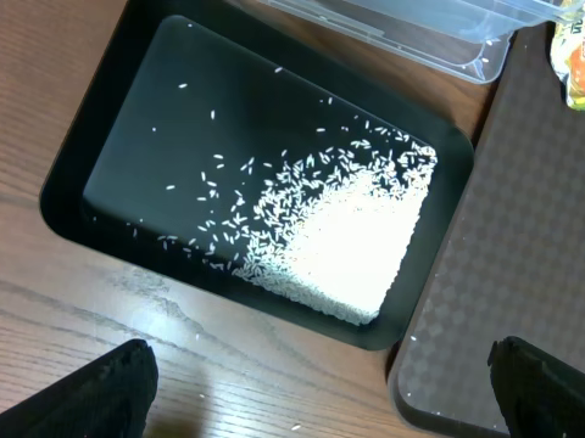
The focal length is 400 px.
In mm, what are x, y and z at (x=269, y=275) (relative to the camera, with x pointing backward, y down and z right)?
(-325, 46, -18)

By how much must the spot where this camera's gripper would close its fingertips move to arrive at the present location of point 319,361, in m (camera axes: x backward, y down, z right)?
(-0.242, 0.088, 0.018)

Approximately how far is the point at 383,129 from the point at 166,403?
285 millimetres

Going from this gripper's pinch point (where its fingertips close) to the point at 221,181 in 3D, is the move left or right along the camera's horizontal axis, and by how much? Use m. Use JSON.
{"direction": "left", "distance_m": 0.061}

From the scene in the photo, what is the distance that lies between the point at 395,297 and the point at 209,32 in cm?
26.3

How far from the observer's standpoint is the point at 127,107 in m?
0.302

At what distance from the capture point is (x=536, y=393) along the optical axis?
69 millimetres

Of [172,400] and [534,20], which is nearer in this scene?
[534,20]

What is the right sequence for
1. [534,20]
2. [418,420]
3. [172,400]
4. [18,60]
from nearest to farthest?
[534,20]
[18,60]
[172,400]
[418,420]

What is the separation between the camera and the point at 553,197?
0.357 meters

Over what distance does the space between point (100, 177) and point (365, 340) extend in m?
0.245

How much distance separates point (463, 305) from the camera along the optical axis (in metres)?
0.351

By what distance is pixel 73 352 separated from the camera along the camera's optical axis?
1.013 feet

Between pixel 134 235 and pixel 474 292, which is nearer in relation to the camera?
pixel 134 235

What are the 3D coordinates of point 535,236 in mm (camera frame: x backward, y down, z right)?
(-357, 17, 230)

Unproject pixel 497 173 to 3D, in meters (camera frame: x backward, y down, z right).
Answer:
(-0.347, -0.042, 0.187)

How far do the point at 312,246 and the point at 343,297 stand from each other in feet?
0.170

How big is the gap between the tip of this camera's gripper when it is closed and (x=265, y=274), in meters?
0.231

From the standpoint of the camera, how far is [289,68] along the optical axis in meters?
0.316

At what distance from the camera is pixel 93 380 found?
0.258 ft

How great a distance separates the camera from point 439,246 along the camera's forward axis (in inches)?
13.45

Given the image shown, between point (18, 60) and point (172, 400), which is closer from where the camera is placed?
point (18, 60)

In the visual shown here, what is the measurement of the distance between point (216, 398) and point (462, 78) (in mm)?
345

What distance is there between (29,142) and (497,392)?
1.074 feet

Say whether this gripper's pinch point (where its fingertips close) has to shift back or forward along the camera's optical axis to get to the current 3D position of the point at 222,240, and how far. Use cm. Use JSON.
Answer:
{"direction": "forward", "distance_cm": 22.3}

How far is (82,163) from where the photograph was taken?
29.8cm

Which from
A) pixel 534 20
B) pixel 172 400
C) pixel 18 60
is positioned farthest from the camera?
pixel 172 400
